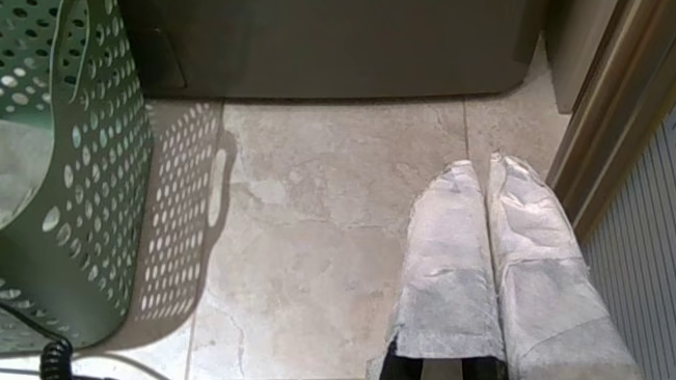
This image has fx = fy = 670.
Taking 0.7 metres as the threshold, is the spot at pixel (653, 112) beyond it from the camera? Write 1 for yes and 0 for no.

0

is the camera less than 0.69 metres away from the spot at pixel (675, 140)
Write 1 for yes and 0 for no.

1

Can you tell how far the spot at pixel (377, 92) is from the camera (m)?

Depth: 0.899 metres.

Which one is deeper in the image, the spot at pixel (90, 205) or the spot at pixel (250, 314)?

It would be the spot at pixel (250, 314).

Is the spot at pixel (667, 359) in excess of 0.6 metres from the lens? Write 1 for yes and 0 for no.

0

